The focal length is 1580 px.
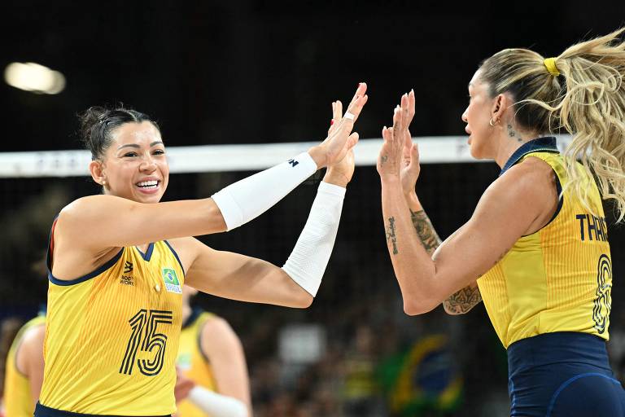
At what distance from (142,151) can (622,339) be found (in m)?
9.99

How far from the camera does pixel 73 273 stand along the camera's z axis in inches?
216

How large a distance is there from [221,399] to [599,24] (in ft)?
40.9

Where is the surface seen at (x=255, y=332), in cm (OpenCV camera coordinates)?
(-65, 141, 1794)

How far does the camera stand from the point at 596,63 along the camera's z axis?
5.45 meters

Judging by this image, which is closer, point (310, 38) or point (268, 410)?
point (268, 410)

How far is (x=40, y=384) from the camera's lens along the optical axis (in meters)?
7.97

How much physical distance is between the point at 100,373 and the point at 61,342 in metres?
0.19

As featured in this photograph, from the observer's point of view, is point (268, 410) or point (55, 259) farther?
point (268, 410)

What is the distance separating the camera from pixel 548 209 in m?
5.06

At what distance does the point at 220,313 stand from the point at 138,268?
13.3 m

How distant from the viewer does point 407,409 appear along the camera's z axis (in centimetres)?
1541

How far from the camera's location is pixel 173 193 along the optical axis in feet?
67.7

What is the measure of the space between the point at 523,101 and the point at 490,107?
29 cm

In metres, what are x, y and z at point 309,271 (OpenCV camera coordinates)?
(-0.01, 0.26, 6.59)

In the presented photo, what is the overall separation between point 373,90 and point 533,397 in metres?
16.5

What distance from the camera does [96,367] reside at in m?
5.36

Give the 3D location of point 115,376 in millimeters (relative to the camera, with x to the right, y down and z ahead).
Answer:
(-673, 573, 5375)

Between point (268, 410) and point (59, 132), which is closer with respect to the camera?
point (268, 410)

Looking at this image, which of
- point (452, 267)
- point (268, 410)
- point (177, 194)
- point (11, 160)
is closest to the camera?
point (452, 267)

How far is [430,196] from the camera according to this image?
761 inches

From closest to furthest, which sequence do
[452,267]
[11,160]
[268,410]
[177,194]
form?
1. [452,267]
2. [11,160]
3. [268,410]
4. [177,194]

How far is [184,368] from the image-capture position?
976 cm
